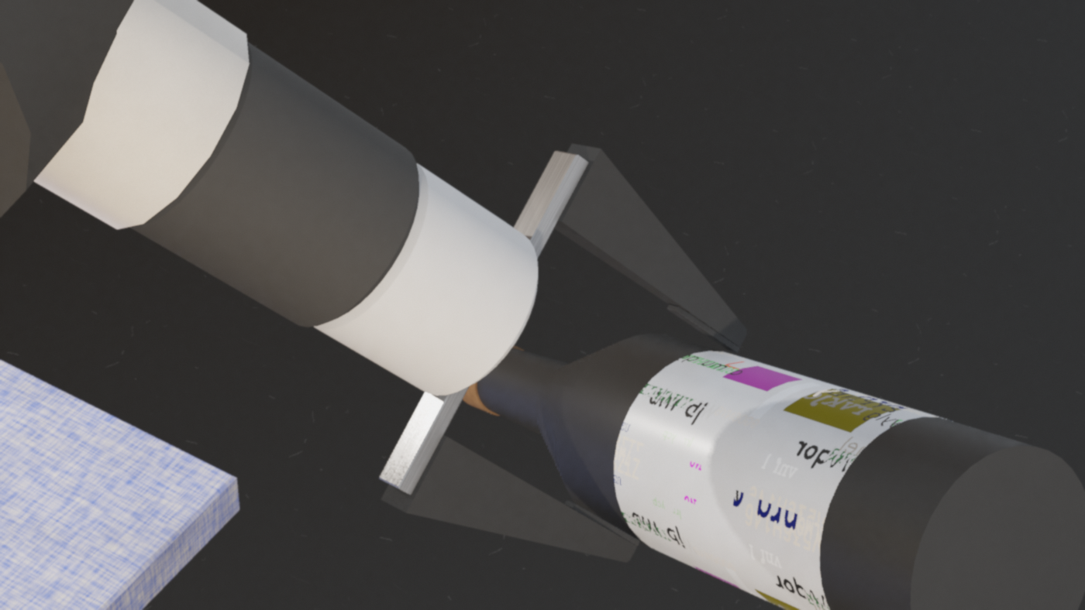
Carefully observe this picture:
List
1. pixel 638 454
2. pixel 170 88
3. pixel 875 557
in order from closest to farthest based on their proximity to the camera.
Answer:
pixel 170 88 → pixel 875 557 → pixel 638 454

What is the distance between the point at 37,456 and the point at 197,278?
4.284ft

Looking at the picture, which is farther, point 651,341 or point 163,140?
point 651,341

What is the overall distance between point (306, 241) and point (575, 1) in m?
2.325

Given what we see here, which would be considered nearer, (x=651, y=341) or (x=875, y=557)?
(x=875, y=557)

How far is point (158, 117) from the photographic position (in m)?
0.543

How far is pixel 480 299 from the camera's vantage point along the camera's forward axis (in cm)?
61.4

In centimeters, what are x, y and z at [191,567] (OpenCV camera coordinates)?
(-36.4, 27.3, 204.4)

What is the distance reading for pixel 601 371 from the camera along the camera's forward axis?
2.348ft

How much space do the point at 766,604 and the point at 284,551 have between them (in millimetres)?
506

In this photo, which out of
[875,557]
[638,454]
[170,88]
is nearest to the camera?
[170,88]

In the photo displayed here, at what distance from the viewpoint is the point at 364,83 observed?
8.825 feet

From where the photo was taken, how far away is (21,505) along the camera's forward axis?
1.059 metres

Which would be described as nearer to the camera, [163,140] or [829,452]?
[163,140]

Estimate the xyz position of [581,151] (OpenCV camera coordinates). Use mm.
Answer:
(13, -52, 664)

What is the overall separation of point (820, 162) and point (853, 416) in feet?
6.595

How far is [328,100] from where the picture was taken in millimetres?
593

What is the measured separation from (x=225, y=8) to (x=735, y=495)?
90.01 inches

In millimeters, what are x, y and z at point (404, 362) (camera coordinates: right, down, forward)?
(-44, 18, 622)

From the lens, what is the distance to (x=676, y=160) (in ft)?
8.501

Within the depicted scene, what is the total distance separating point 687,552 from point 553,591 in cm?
138.6

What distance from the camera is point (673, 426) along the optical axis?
669 millimetres

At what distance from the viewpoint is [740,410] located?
652 mm
